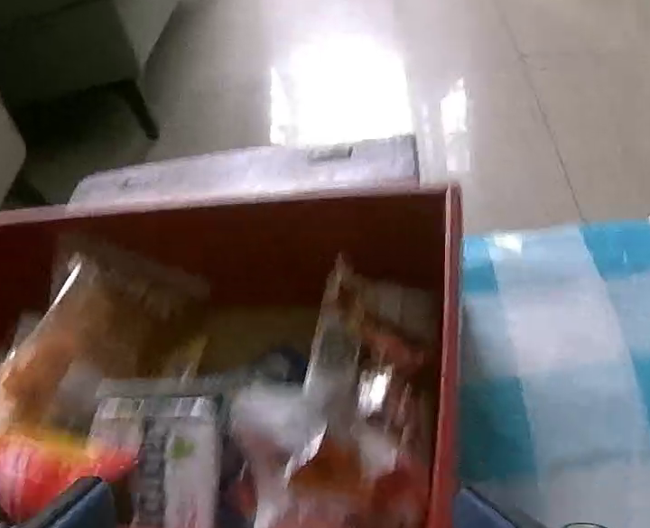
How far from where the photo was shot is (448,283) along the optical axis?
10.11 inches

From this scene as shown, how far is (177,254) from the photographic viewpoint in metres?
0.344

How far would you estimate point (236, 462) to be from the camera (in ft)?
0.894

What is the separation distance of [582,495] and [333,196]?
17.2 centimetres

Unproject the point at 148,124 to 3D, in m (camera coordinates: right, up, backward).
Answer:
(-0.270, 0.221, -1.005)

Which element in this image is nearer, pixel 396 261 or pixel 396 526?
pixel 396 526

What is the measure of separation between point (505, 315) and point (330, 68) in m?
0.850

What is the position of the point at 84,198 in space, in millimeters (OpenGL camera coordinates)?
(-191, 56, -514)

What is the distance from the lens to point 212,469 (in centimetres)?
26.1

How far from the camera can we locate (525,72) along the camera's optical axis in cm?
99.0

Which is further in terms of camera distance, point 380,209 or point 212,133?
point 212,133

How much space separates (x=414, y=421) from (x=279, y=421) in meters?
0.054

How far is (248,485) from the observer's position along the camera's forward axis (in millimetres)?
267

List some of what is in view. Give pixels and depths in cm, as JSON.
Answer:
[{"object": "box", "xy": [449, 360], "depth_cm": 23.0}, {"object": "packets", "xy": [336, 396], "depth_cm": 25.6}, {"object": "cloth", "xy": [634, 360], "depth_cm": 29.4}]

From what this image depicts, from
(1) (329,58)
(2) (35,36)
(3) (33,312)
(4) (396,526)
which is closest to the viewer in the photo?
(4) (396,526)

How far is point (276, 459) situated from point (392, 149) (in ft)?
0.948

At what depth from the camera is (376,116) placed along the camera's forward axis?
3.179 feet

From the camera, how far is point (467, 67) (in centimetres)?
102.8
